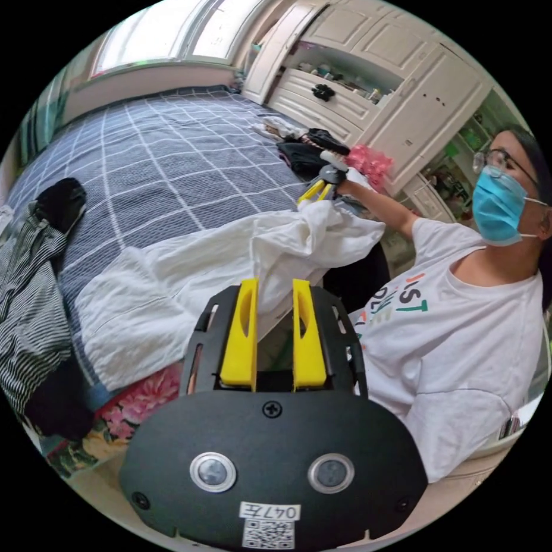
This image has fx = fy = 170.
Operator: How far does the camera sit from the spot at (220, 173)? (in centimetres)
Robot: approximately 47.9 centimetres
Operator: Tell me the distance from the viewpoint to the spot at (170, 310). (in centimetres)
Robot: approximately 25.0 centimetres
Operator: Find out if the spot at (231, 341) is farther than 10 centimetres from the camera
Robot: no
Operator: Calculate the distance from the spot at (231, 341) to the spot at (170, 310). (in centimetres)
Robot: approximately 23.9 centimetres
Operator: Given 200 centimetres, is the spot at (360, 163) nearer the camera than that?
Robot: yes
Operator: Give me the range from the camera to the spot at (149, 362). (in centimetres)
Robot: approximately 19.6 centimetres
